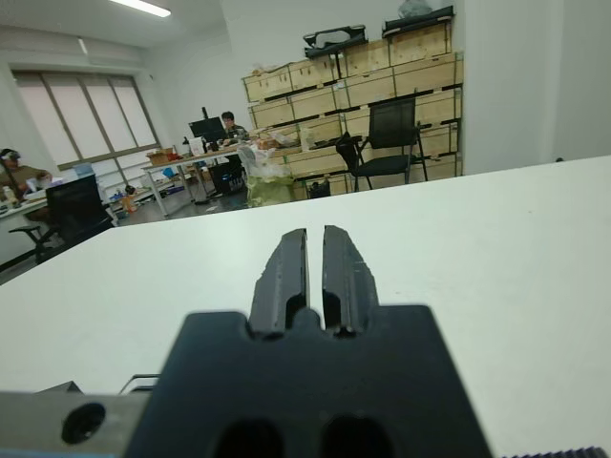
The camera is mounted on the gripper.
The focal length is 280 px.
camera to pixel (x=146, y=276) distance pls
0.5 meters
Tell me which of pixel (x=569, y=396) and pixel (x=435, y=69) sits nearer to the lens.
pixel (x=569, y=396)
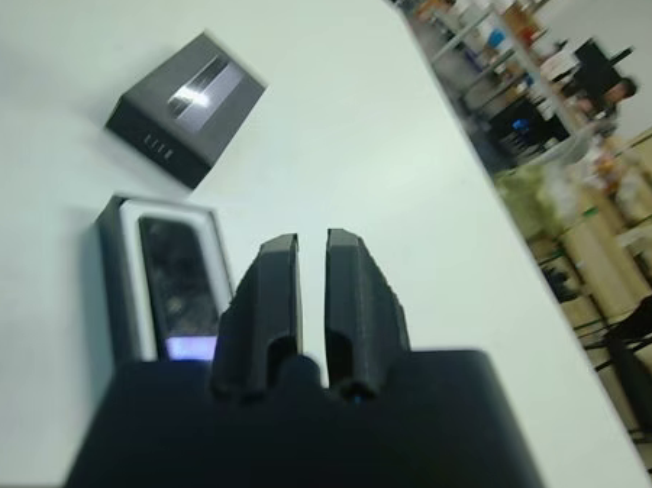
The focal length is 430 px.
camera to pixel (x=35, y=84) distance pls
0.2 meters
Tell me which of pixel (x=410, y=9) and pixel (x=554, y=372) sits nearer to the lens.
pixel (x=554, y=372)
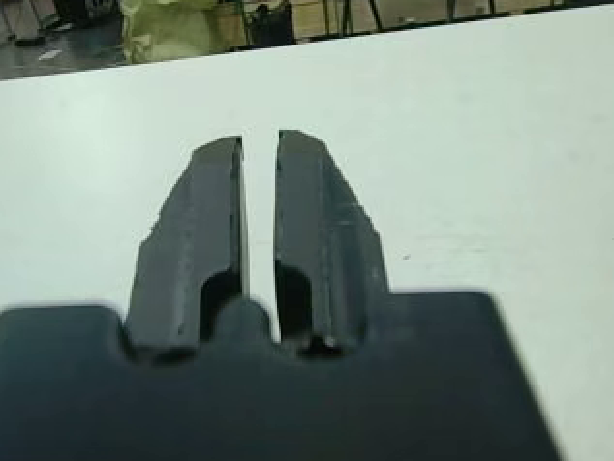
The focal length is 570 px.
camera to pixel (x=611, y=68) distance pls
0.5 meters
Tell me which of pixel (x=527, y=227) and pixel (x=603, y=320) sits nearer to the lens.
pixel (x=603, y=320)
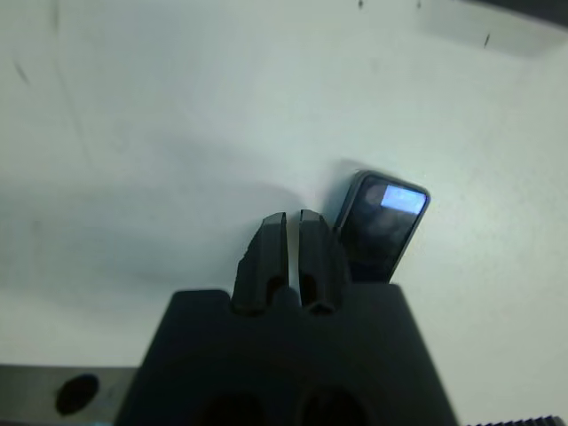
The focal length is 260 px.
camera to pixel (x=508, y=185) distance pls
0.1 meters
